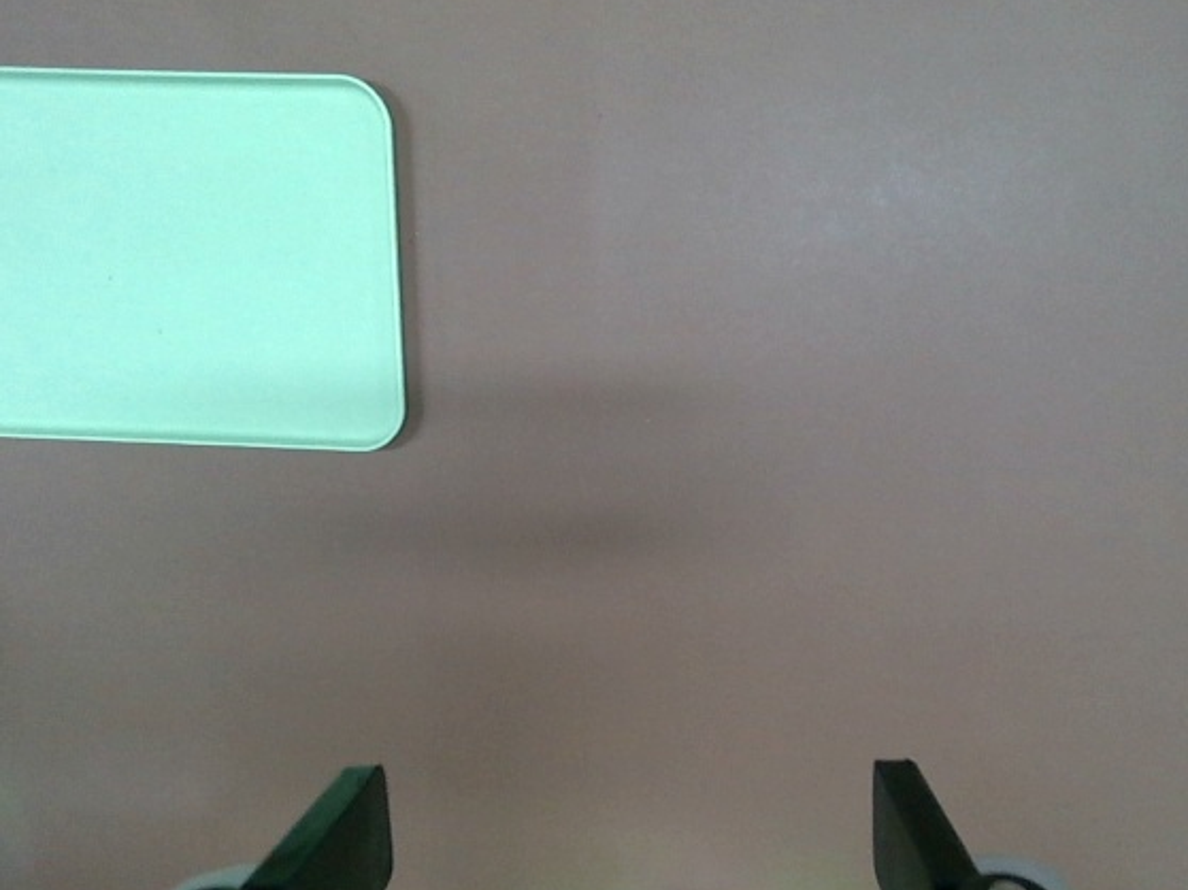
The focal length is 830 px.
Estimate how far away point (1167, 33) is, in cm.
53.8
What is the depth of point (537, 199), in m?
0.585
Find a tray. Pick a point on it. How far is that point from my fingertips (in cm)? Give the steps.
Where the fingertips would meet: at (632, 774), depth ≈ 16.4 cm
Tray: at (192, 258), depth ≈ 60.5 cm
Ahead = object depth - fingertip depth = 60.5 - 16.4 = 44.1 cm
Right of the fingertips ≈ -35.5 cm
Down from the fingertips ≈ -21.9 cm
Straight-line distance = √(ahead² + right² + down²) = √(44.1² + (-35.5)² + (-21.9)²) = 60.7 cm
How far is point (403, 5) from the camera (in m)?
0.560
